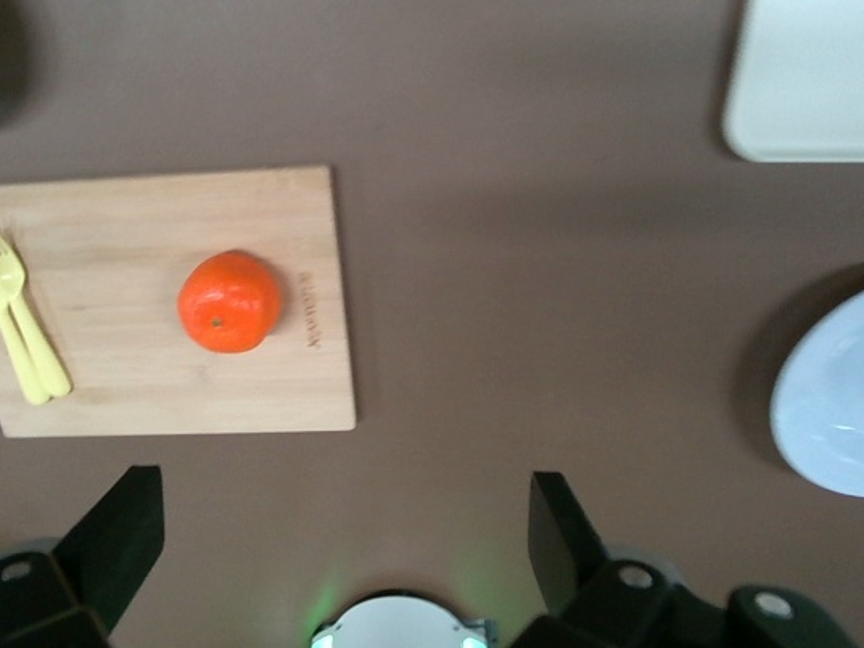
**Question:** What's the approach-axis offset to the orange at (x=229, y=299) from the fingertips in centimeters? Return JSON.
**Answer:** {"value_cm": 28.9}

**Question:** Horizontal alignment with the cutting board at (x=111, y=246) requires moving which way, left or right? Return JSON.
**Answer:** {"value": "left"}

**Question:** how far should the hand go to the side and up or down to be in front of the orange at (x=229, y=299)
In centimeters, please. Return JSON. Use signs: + is right and down.
**Answer:** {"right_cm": -10.4, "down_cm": -1.6}

**Question:** Range to the cutting board at (x=111, y=246) in centimeters? Return JSON.
**Answer:** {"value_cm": 49.8}

**Question:** In the gripper frame, how far must I translate up or down so I'm aligned with the cutting board at (x=111, y=246) in centimeters? Return JSON. Count down as positive.
**Answer:** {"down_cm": -5.2}

